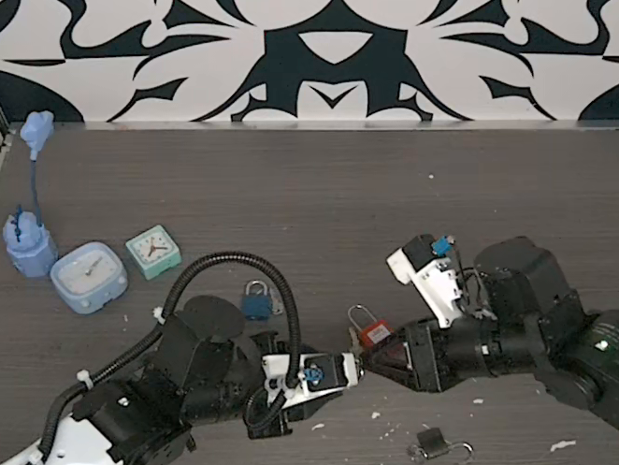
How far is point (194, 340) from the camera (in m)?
0.588
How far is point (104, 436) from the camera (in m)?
0.562
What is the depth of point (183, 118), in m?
1.270
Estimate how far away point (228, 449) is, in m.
0.886
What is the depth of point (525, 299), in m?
0.600
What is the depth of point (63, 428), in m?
0.556
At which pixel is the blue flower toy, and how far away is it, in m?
(31, 251), 0.999 m
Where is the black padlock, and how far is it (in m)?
(432, 443), 0.885 m
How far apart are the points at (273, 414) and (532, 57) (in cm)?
79.5
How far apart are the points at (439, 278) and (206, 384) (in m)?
0.249
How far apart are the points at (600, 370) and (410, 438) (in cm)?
40.0
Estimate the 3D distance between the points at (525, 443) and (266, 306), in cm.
38.4
